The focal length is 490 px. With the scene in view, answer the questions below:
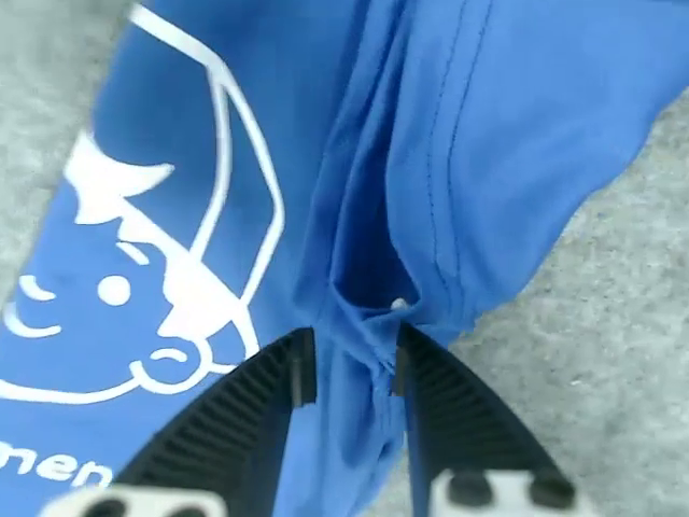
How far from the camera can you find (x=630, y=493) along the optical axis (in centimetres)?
19.6

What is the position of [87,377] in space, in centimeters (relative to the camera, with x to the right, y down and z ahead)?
(-7.9, 4.0, 15.8)

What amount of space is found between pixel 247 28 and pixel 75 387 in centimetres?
12.4

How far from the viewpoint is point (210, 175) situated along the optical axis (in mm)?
127

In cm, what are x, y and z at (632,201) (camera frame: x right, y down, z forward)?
(7.7, -1.3, 12.7)

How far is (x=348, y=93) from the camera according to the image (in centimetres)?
10.9

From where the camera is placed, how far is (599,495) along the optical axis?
0.20 m

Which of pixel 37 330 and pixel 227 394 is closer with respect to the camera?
pixel 227 394

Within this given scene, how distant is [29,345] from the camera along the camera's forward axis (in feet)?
0.50

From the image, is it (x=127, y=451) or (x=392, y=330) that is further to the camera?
(x=127, y=451)

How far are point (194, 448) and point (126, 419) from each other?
0.10 metres

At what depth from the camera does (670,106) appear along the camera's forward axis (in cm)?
11.3

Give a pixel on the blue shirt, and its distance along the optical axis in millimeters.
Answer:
(518, 129), 108 millimeters

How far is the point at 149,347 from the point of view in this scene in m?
0.15

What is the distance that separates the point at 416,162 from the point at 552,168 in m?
0.03

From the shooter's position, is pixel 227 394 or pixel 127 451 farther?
pixel 127 451

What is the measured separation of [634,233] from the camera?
131 mm

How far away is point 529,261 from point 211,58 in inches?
3.50
